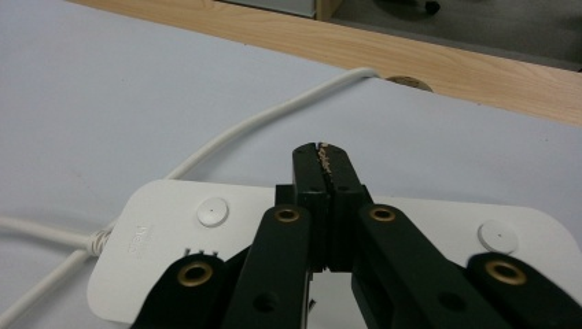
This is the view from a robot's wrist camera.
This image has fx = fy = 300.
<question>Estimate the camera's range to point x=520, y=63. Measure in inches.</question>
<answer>10.7 inches.</answer>
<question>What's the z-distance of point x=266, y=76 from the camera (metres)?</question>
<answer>I'd estimate 0.260 metres.</answer>
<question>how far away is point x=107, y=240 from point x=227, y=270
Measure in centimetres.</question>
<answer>My estimate is 12.4 centimetres.</answer>
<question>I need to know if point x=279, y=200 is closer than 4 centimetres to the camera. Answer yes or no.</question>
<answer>No</answer>
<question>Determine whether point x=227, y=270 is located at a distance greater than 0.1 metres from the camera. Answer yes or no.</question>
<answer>No</answer>
